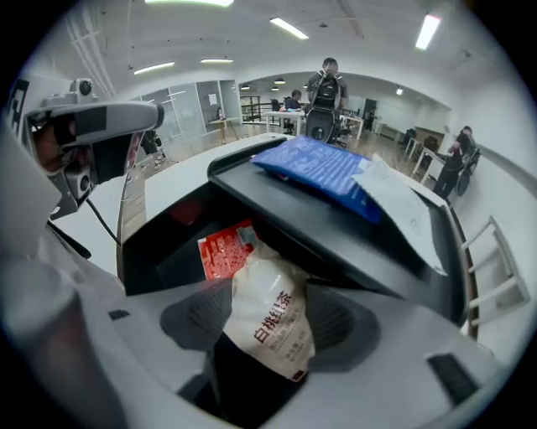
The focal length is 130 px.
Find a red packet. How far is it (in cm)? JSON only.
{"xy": [226, 249], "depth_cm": 13.1}
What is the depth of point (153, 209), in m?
0.20
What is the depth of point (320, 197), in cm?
9.3
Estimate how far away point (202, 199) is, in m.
0.13
